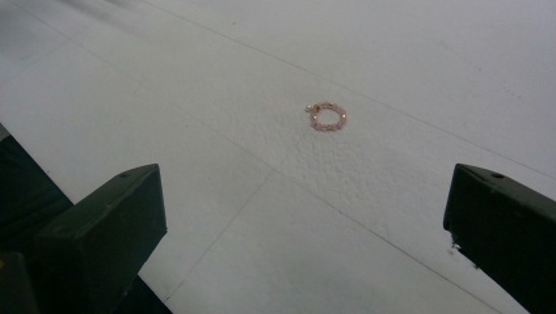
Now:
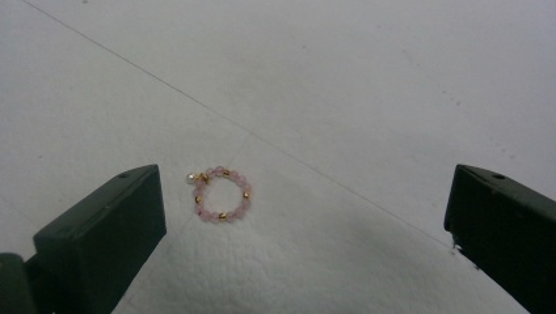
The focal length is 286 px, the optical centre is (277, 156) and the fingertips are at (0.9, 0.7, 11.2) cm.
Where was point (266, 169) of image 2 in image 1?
[354, 104]
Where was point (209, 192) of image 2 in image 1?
[319, 115]
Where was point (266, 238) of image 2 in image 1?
[356, 138]
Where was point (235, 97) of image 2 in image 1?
[331, 68]
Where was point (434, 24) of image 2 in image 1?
[462, 26]
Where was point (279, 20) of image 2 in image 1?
[357, 28]
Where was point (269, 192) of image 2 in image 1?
[356, 115]
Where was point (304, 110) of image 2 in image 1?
[376, 74]
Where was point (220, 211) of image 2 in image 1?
[328, 123]
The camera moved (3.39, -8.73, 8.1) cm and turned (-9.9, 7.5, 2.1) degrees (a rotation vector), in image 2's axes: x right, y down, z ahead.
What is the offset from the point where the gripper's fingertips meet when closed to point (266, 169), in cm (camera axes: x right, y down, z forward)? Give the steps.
Same point in image 1: (354, 104)
Lens distortion: small
Corrected for the turn = (354, 104) rotated by (9.9, -7.5, -2.1) degrees = (315, 51)
Shift in y = 51 - 169 = -118 px
Pixels from centre = 51 - 156 = -105 px
Depth = (focal length * move down - pixels from centre * move ahead) / shift = (286 * (-8.73) - (-105) * 8.1) / (-118) = (-2496.78 - (-850.5)) / (-118) = -1646.28 / (-118) = 14.0 cm
Right of the camera = (x - centre x) * depth / focal length = (266 - 277) * 14.0 / 286 = -0.5 cm
Down from the camera = (y - centre y) * depth / focal length = (169 - 156) * 14.0 / 286 = 0.6 cm
Offset = (right, down, depth) - fingertips = (-0.5, 0.6, 14.0) - (0.9, 0.7, 11.2) = (-1.4, -0.1, 2.8) cm
If I closed now, would that point be between the fingertips? no
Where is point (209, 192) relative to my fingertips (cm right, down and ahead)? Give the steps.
Same point in image 1: (319, 115)
Lens distortion: small
Corrected for the turn = (319, 115) rotated by (9.9, -7.5, -2.1) degrees = (280, 63)
Shift in y = 63 - 192 = -129 px
Pixels from centre = 63 - 156 = -93 px
Depth = (focal length * move down - pixels from centre * move ahead) / shift = (286 * (-8.73) - (-93) * 8.1) / (-129) = (-2496.78 - (-753.3)) / (-129) = -1743.48 / (-129) = 13.5 cm
Right of the camera = (x - centre x) * depth / focal length = (209 - 277) * 13.5 / 286 = -3.2 cm
Down from the camera = (y - centre y) * depth / focal length = (192 - 156) * 13.5 / 286 = 1.7 cm
Offset = (right, down, depth) - fingertips = (-3.2, 1.7, 13.5) - (0.9, 0.7, 11.2) = (-4.1, 1.0, 2.3) cm
If I closed now, would that point be between the fingertips? no
